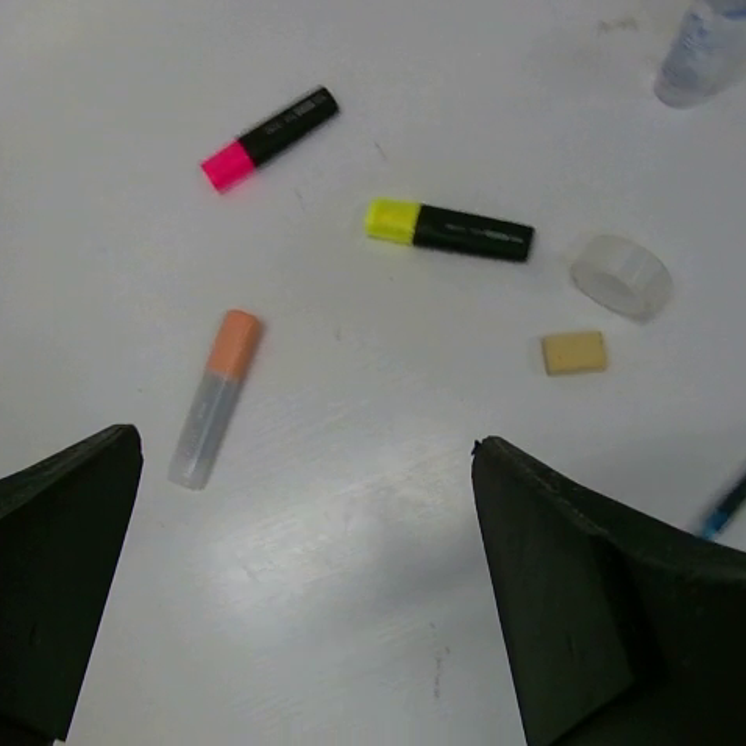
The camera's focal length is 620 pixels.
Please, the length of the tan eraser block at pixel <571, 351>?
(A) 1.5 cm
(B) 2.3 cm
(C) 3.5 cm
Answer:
C
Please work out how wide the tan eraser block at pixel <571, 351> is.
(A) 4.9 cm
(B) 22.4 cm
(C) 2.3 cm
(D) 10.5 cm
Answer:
C
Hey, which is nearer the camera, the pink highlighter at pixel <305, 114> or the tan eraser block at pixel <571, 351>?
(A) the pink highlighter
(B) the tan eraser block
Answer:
B
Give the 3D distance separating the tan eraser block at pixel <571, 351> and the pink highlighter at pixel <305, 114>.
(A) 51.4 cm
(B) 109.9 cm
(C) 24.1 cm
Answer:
C
